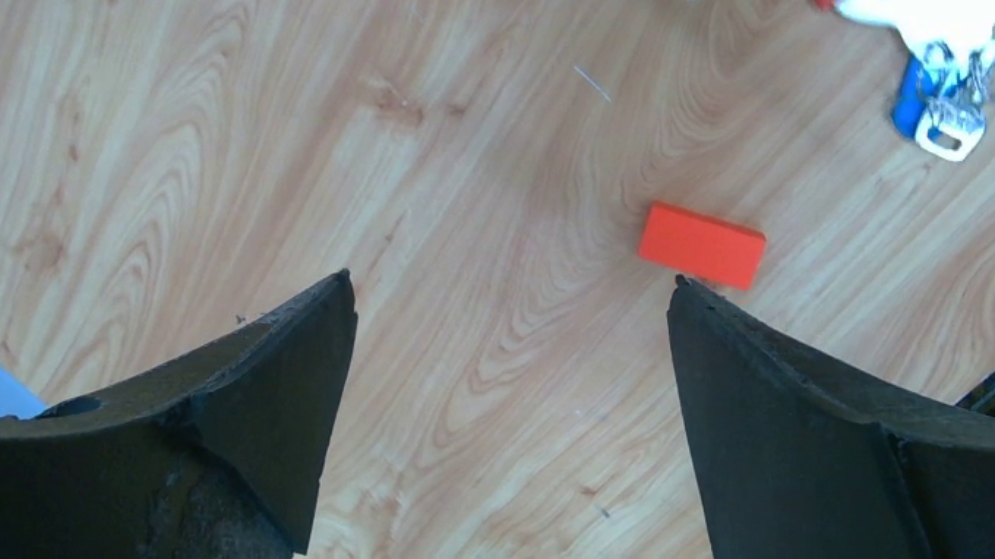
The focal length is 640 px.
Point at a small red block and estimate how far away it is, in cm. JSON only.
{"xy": [694, 243], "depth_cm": 27.5}
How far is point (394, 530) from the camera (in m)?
0.372
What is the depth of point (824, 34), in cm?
25.5
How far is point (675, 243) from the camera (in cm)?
27.7
